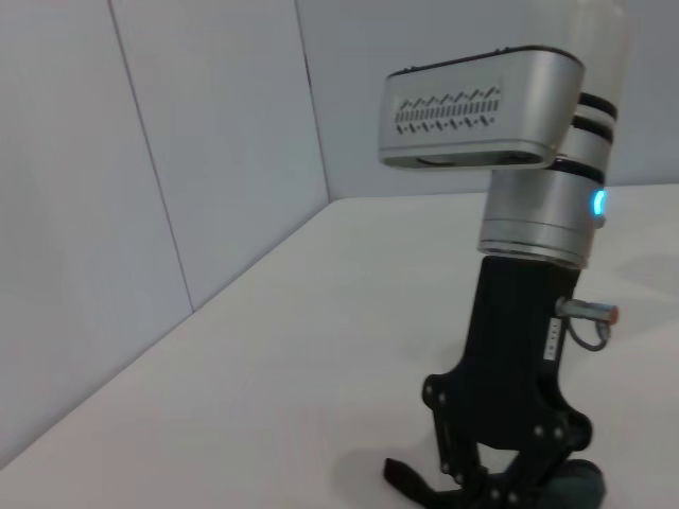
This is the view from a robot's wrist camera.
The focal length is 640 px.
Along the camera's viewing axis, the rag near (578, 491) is 32.9 centimetres out.
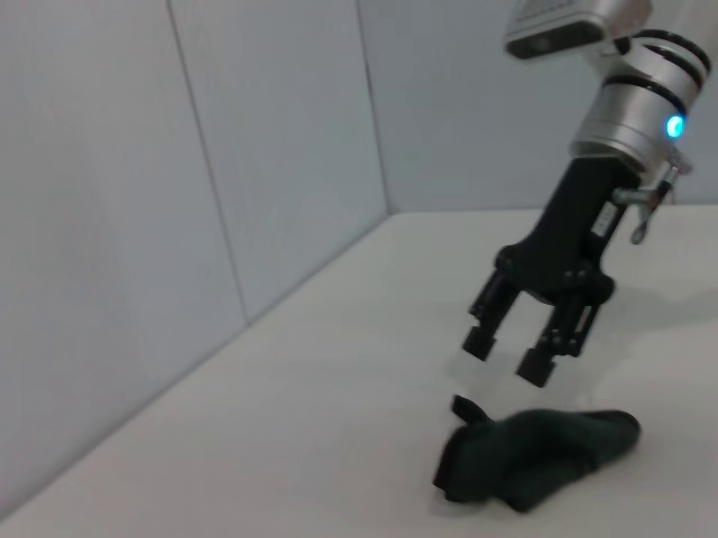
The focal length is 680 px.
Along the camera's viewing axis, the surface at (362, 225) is 95.8 centimetres out.
